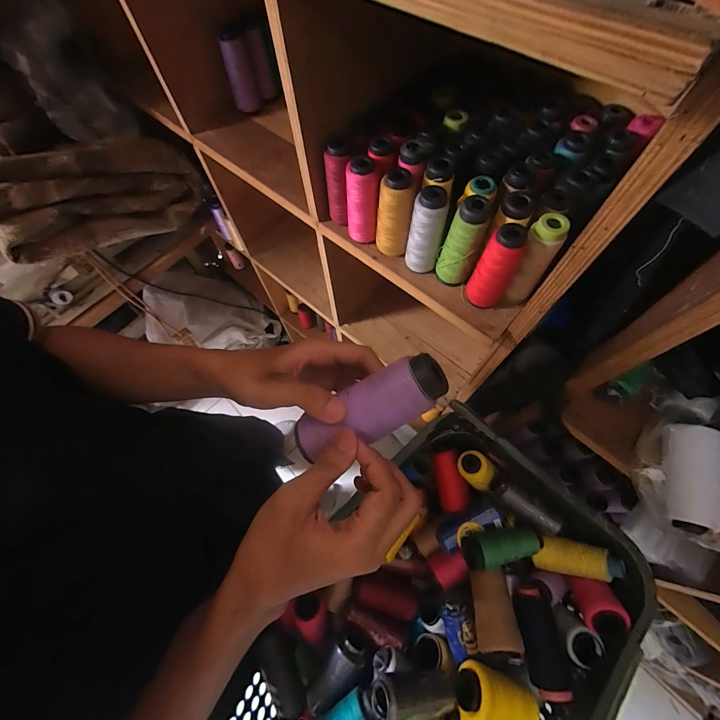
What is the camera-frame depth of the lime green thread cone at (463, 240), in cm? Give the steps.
Edge pixels: (482, 196), (447, 285)
True span across the view ≈ 11.8 cm
Span in pixels = √((482 − 447)² + (285 − 196)²) = 96 px
Focal length ≈ 320 px
Distance = focal length × true span ÷ span in pixels = 320 × 11.8 ÷ 96 = 39.3 cm
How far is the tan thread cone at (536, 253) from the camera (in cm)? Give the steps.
Edge pixels: (560, 213), (505, 305)
True span across the view ≈ 12.8 cm
Span in pixels = √((560 − 505)² + (305 − 213)²) = 107 px
Distance = focal length × true span ÷ span in pixels = 320 × 12.8 ÷ 107 = 38.3 cm
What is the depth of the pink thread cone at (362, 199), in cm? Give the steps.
Edge pixels: (362, 154), (362, 244)
True span across the view ≈ 12.1 cm
Span in pixels = 244 − 154 = 90 px
Distance = focal length × true span ÷ span in pixels = 320 × 12.1 ÷ 90 = 43.0 cm
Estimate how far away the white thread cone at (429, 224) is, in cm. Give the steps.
Edge pixels: (435, 186), (418, 274)
True span across the view ≈ 11.4 cm
Span in pixels = √((435 − 418)² + (274 − 186)²) = 90 px
Distance = focal length × true span ÷ span in pixels = 320 × 11.4 ÷ 90 = 40.5 cm
